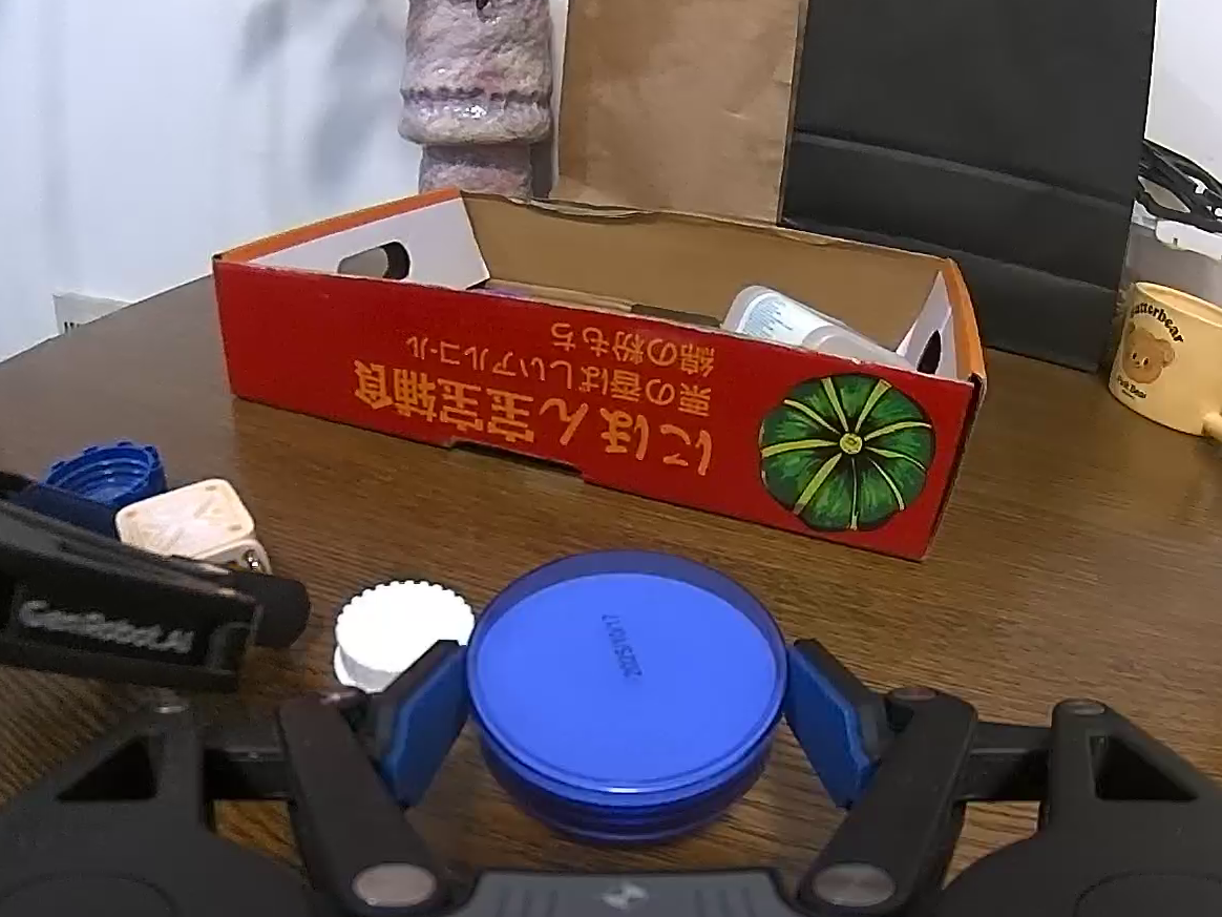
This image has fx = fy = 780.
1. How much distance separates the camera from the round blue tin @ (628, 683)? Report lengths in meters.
0.137
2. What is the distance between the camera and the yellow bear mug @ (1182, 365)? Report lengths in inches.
15.9
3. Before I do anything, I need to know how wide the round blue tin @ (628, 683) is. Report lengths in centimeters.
5.6
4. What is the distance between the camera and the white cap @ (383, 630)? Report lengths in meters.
0.194
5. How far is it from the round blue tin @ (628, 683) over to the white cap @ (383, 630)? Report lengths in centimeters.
8.5
